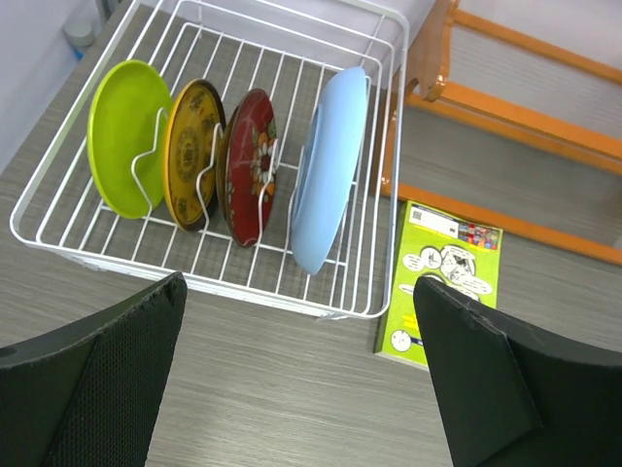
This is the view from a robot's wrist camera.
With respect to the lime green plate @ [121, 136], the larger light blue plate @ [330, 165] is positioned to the right in the frame.
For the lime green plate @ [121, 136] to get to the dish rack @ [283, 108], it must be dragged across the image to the right.
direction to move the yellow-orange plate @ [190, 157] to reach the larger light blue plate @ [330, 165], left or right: right
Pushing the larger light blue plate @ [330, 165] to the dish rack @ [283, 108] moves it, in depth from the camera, farther
